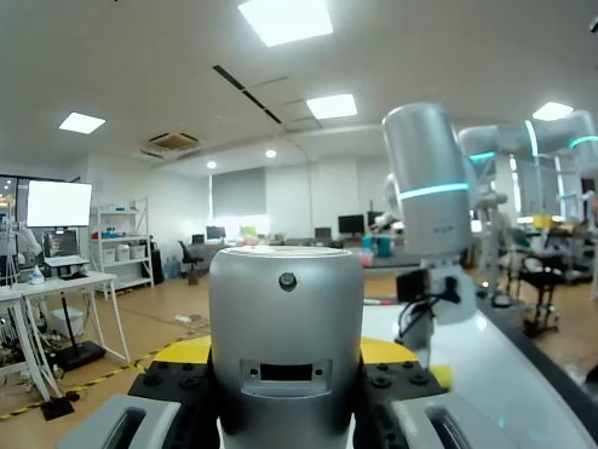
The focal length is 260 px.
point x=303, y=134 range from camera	4.06 m
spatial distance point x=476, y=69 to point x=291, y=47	2.05 m
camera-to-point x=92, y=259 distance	3.36 m
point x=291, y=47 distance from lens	1.96 m
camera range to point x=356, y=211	5.13 m
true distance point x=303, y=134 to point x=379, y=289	2.70 m
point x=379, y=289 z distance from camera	3.41 m
